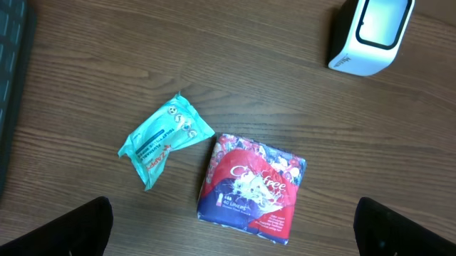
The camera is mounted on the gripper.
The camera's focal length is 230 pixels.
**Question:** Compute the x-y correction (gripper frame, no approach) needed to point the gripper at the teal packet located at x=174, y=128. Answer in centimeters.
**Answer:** left by 8 centimeters, down by 7 centimeters

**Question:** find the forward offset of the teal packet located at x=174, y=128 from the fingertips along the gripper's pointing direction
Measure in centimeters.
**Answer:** approx. 23 centimeters

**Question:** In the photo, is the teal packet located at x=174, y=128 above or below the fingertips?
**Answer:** above

